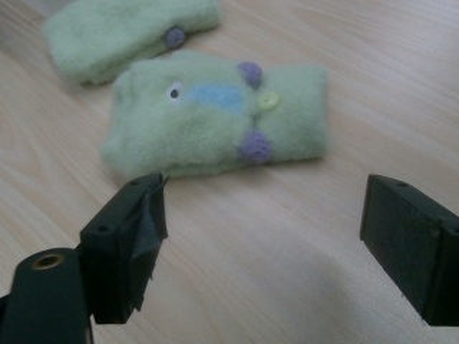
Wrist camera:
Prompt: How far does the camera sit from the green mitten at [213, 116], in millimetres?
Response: 147 mm

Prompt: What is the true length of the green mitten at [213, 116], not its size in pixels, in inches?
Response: 4.4 in

